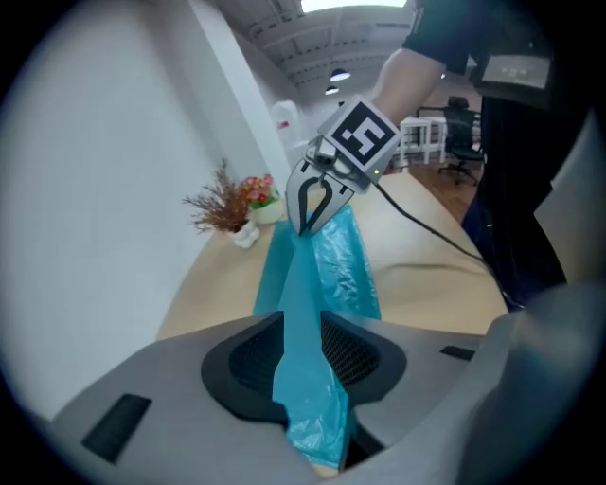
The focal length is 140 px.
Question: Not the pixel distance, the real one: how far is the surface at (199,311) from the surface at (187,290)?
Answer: The distance is about 0.149 meters.

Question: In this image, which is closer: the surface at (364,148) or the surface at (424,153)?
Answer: Closer: the surface at (364,148)

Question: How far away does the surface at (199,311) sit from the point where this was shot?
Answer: I'd estimate 0.373 meters.

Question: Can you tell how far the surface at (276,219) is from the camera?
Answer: Estimated at 0.569 meters.

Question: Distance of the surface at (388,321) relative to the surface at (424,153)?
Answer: Roughly 4.065 meters.

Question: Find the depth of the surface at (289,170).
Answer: 1.343 meters from the camera.

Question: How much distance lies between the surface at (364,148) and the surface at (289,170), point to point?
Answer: Best guess: 1.366 meters.

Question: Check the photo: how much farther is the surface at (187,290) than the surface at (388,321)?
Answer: 0.233 meters, approximately.

